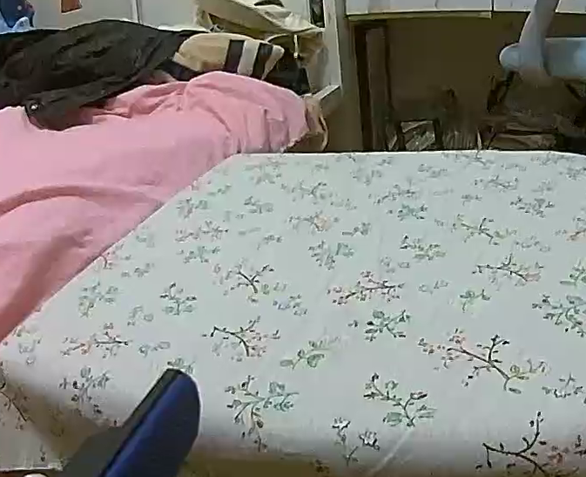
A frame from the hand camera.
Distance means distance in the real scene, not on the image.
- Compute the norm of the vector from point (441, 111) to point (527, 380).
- 64.6 inches.
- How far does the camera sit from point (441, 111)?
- 70.1 inches.
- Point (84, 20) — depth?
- 62.5 inches.
